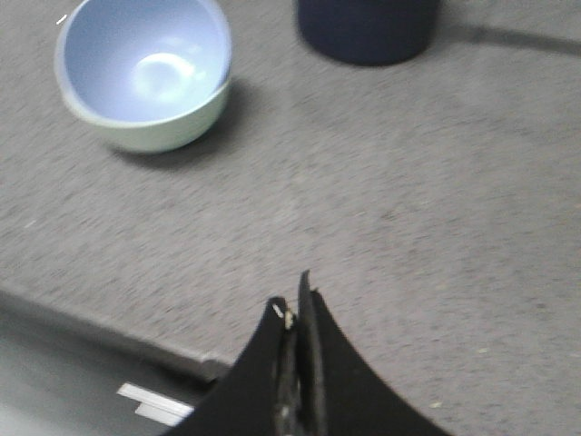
1. Please give distance of point (314, 284) from point (462, 89). (in meters) Leave out the unit.
0.27
2. Is point (462, 89) out past 0.32 m from the camera?
Yes
3. does point (83, 36) exceed 0.5 m in distance from the camera
No
